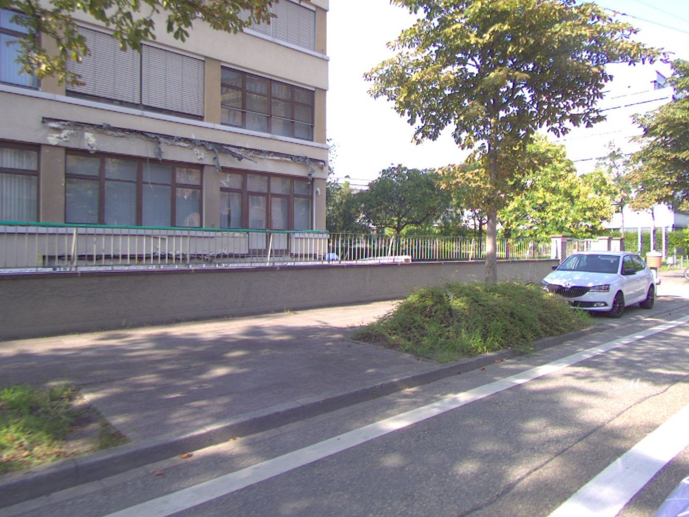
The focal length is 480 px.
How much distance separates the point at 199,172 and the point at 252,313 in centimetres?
1110

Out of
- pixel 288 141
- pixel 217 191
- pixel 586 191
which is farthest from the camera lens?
pixel 586 191

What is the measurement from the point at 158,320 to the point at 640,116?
22193mm

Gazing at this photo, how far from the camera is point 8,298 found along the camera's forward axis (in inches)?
273

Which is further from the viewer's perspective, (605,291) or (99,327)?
(605,291)

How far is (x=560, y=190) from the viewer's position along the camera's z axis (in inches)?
1137

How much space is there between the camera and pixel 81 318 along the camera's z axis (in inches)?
303

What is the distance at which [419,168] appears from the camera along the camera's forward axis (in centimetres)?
3940

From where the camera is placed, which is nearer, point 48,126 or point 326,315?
point 326,315

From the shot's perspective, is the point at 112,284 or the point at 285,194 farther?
the point at 285,194

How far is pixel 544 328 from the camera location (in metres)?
8.45

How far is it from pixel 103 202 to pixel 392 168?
88.3ft

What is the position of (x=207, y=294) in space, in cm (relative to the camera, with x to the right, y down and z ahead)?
(-267, 69, 926)

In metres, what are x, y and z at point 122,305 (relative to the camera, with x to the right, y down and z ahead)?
(-3.86, 0.78, 8.12)

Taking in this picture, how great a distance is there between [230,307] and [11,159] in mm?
10555

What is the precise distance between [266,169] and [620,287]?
14.3m

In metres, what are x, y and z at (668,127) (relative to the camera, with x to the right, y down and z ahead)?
(13.38, -5.25, 20.85)

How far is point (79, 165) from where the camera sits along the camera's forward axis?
16.1m

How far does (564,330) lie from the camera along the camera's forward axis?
850 cm

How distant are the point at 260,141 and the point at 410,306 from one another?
14550 mm

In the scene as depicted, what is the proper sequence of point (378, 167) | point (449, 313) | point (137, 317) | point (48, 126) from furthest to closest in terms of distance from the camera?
point (378, 167) → point (48, 126) → point (137, 317) → point (449, 313)

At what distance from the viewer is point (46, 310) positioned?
731 centimetres

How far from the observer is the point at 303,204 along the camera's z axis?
23.1 meters
